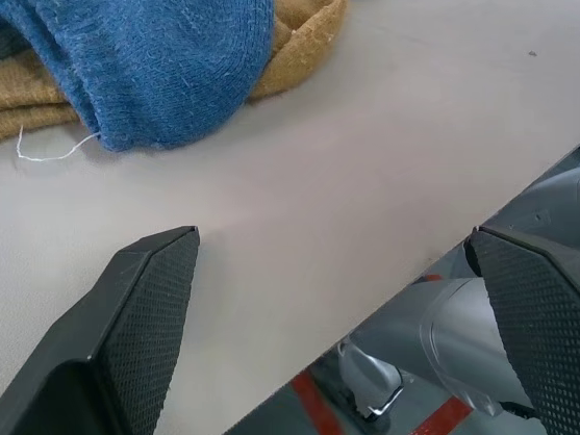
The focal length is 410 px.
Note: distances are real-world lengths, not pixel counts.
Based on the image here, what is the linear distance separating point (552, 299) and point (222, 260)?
0.240 feet

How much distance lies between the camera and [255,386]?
0.306 ft

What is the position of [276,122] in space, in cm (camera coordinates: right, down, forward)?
(-0.4, -3.0, 12.7)

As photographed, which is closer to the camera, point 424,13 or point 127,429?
point 127,429

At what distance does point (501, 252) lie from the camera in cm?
9.2

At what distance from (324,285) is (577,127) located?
0.381 ft

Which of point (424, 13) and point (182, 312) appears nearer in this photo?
point (182, 312)

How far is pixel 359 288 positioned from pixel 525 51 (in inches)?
5.28

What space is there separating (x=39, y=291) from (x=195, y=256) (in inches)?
1.43

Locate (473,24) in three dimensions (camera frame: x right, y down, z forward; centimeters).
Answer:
(7.9, -8.4, 17.3)

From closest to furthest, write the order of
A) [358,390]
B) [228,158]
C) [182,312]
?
[182,312], [228,158], [358,390]

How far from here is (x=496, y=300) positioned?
94 mm

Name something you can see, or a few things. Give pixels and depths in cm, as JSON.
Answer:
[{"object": "blue sock", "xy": [141, 42], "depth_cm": 10.3}]

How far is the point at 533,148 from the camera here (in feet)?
0.456

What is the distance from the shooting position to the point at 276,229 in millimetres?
113

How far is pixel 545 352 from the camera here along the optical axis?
0.072 meters

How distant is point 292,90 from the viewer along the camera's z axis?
13.6cm

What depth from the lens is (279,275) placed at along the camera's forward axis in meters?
0.108
